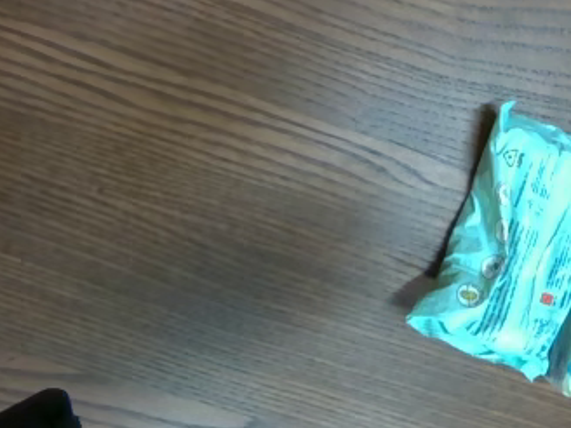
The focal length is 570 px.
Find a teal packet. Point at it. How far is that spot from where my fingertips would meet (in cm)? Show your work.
Where the fingertips would meet: pixel (352, 424), depth ≈ 9.5 cm
Teal packet: pixel (538, 214), depth ≈ 27.3 cm
Ahead = object depth - fingertip depth = 27.3 - 9.5 = 17.8 cm
Right of the fingertips ≈ 8.8 cm
Down from the fingertips ≈ -3.8 cm
Distance = √(ahead² + right² + down²) = √(17.8² + 8.8² + (-3.8)²) = 20.2 cm
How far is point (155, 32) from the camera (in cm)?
27.4
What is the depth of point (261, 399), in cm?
30.5
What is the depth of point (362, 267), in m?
0.30
